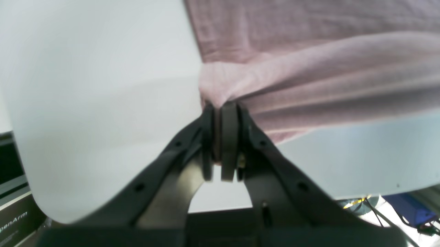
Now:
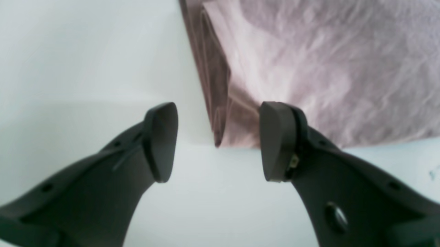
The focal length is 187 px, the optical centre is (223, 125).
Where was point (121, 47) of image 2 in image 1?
[163, 31]
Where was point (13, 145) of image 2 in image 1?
[90, 106]
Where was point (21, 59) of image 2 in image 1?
[98, 45]
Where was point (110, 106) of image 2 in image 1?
[155, 73]
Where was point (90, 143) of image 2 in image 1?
[141, 102]
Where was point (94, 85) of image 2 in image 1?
[145, 59]
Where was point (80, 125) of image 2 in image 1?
[135, 89]
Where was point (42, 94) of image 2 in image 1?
[110, 68]
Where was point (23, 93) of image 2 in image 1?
[98, 69]
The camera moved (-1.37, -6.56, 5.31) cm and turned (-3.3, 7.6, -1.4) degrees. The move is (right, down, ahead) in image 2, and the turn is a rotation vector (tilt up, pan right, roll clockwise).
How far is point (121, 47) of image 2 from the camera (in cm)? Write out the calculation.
In image 1: (163, 31)
Lens distortion: small
Corrected for the turn = (163, 31) rotated by (3.3, -7.6, 1.4) degrees = (134, 10)
Shift in y = 10 - 47 = -37 px
Pixels from centre = 10 - 125 = -115 px
Depth = (focal length * move down - pixels from centre * move ahead) / shift = (187 * (-6.56) - (-115) * 5.31) / (-37) = (-1226.72 - (-610.65)) / (-37) = -616.07 / (-37) = 16.7 cm
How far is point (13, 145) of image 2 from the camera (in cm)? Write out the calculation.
In image 1: (90, 106)
Lens distortion: too large to triangulate
Depth ≈ 18.1 cm
